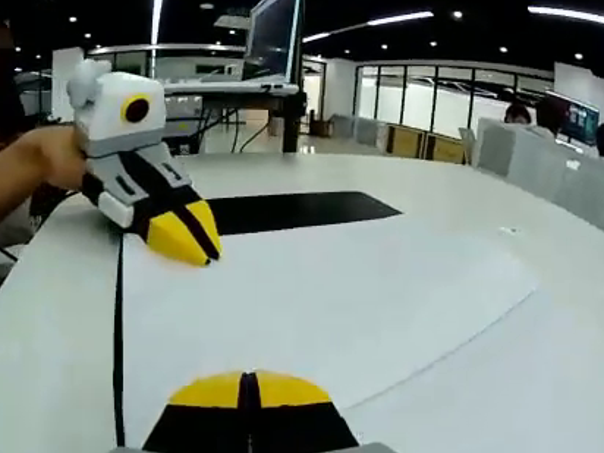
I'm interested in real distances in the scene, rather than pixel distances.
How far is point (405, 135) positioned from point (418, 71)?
1448 millimetres

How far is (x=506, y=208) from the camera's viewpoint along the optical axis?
1.725ft

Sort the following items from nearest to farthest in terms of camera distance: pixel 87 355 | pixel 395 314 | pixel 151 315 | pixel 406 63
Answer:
pixel 87 355 → pixel 151 315 → pixel 395 314 → pixel 406 63

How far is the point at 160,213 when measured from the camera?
213 mm

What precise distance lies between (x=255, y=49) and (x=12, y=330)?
29.73 inches

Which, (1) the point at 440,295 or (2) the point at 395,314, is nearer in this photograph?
(2) the point at 395,314

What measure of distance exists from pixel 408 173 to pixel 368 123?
18.783 ft

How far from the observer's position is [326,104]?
231.61 inches

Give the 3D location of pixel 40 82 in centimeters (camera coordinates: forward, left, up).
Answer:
(405.6, 511.1, 310.1)

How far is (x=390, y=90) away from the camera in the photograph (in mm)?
5827

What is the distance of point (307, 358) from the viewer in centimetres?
14.0

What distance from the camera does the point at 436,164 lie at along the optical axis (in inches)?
36.31

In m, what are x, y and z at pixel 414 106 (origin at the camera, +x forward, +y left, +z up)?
(5.753, -2.390, 2.456)

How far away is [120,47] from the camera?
15.636ft

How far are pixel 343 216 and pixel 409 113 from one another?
6387mm

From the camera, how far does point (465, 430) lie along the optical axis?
99 millimetres

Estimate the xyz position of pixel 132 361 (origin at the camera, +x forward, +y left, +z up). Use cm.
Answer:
(11.8, 7.7, -6.4)

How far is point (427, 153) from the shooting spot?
5548 mm

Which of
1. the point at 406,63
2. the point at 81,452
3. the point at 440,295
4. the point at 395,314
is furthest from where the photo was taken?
the point at 406,63

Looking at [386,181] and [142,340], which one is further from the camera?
[386,181]

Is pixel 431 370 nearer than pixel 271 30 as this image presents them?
Yes

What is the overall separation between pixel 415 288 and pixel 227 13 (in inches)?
225.61

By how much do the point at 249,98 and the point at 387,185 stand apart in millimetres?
306
